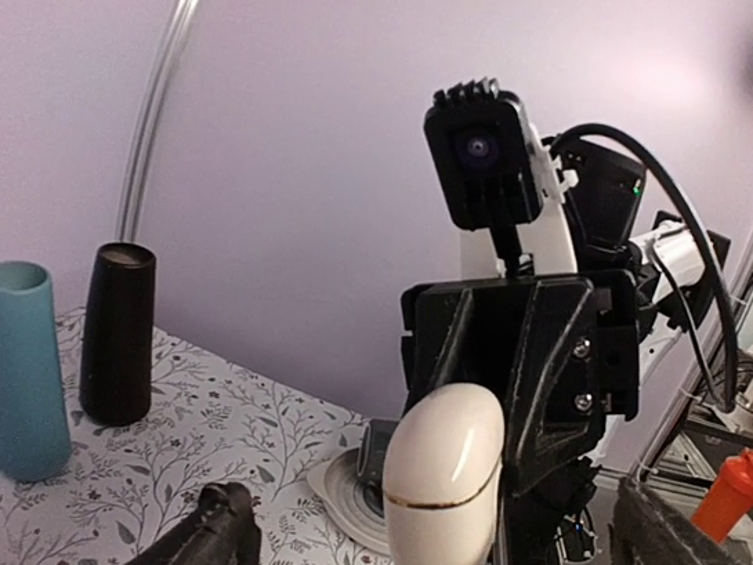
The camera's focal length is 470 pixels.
Need depth of the teal vase from the camera. I need it in centimeters. Roughly is fine. Format: JSON
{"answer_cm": 31}

Q: lateral offset of the teal vase from the end effector's fingertips. I need it in centimeters. Roughly is fine. Format: JSON Positive means right.
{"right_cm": -37}

